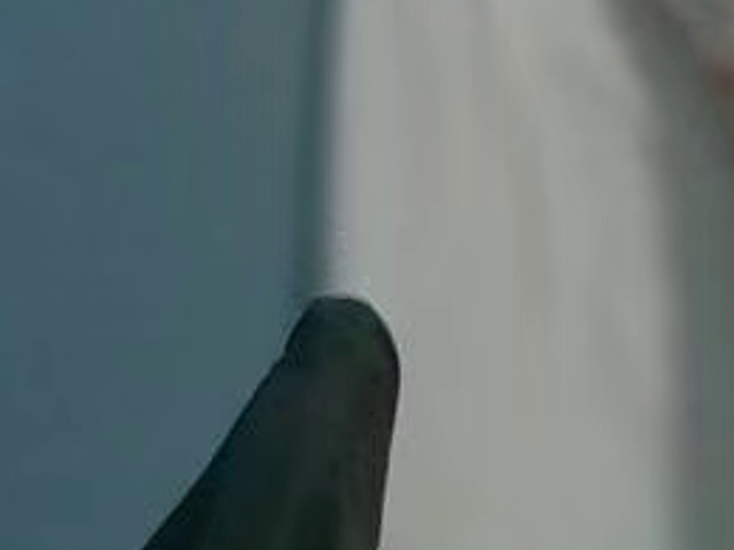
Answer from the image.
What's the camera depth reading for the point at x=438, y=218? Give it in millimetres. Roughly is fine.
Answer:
Approximately 641 millimeters.
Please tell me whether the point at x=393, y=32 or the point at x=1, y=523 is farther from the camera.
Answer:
The point at x=393, y=32.
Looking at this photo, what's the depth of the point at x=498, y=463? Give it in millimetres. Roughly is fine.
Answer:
Approximately 537 millimeters.
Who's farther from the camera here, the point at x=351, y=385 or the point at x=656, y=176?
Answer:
The point at x=656, y=176.
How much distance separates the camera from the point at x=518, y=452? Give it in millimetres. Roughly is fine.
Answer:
Approximately 539 millimeters.
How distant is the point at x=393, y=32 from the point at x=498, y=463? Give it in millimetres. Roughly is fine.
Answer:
Approximately 337 millimeters.
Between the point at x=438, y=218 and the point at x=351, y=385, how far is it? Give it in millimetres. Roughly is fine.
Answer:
Approximately 550 millimeters.
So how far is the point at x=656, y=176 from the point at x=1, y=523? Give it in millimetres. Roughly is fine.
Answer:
Approximately 418 millimeters.
